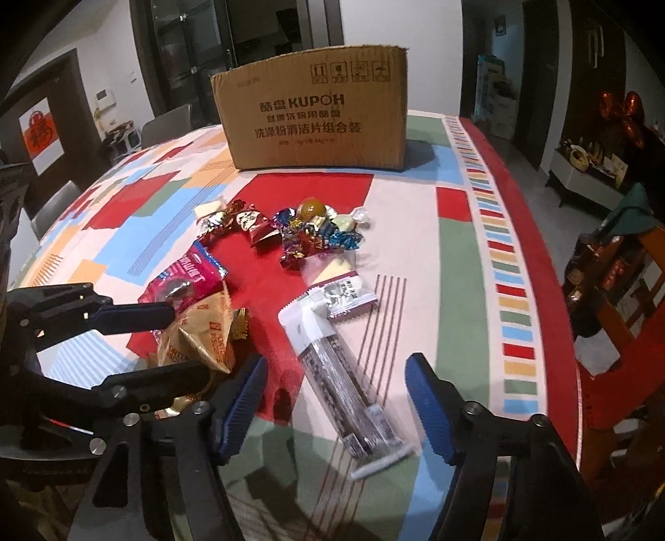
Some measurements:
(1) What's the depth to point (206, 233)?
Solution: 22.0 centimeters
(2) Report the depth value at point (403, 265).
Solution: 18.2 centimeters
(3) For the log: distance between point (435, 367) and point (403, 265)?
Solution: 7.9 centimeters
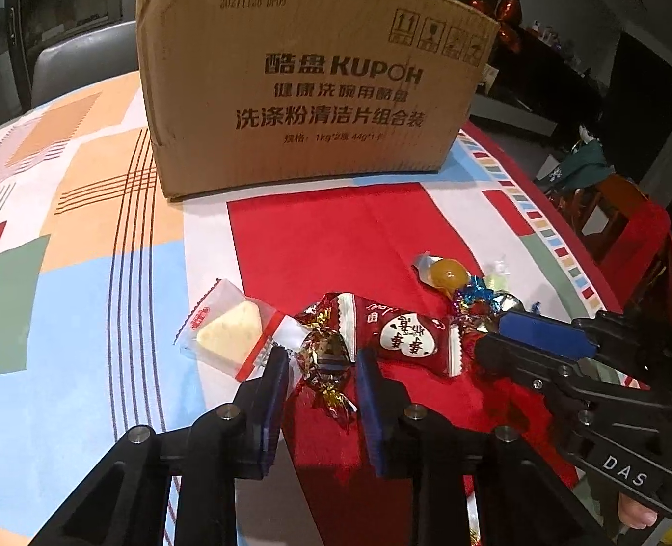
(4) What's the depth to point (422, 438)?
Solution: 6.6 centimeters
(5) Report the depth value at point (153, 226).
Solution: 16.6 centimeters
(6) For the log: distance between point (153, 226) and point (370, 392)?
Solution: 16.3 centimeters
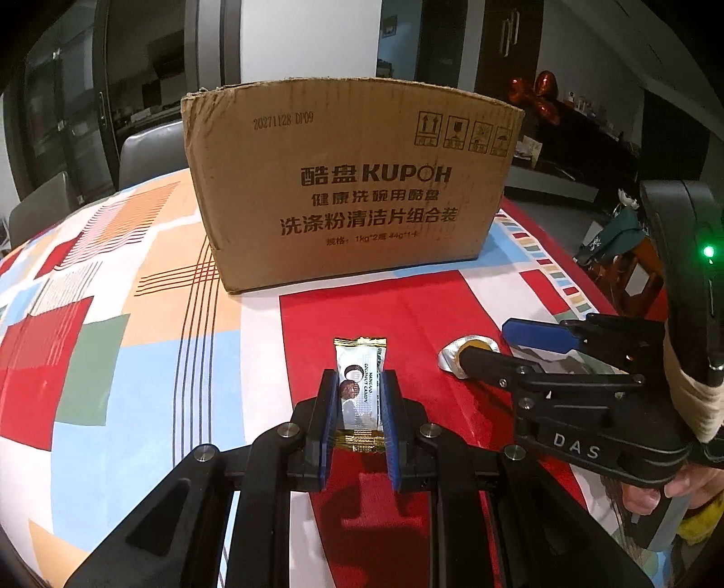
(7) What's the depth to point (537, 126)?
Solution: 171.7 centimeters
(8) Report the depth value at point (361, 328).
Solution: 19.2 centimeters
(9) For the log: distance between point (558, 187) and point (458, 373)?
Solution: 293.6 centimeters
